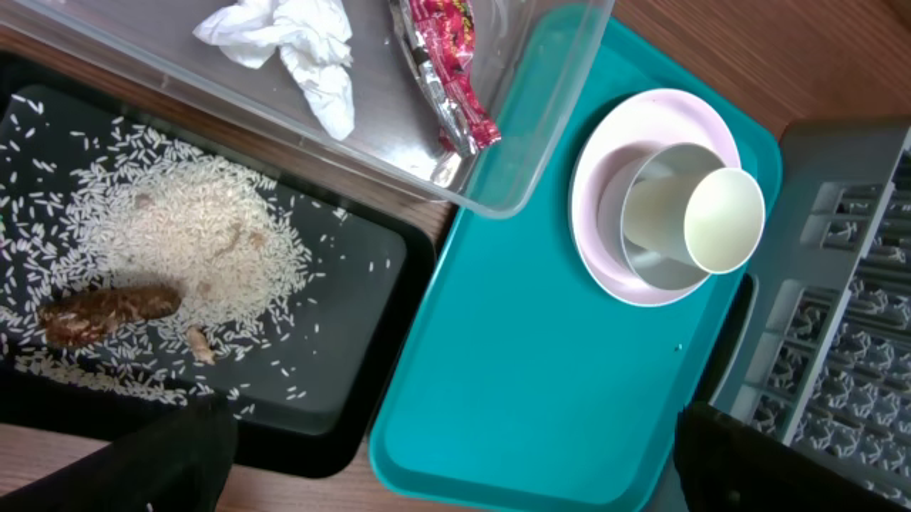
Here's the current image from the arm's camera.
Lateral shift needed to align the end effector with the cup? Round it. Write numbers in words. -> Right sixteen centimetres
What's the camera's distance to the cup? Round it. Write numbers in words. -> Thirty-two centimetres
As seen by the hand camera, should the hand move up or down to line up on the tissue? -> Up
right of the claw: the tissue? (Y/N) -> N
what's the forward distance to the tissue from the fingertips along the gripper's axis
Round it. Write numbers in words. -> Twenty centimetres
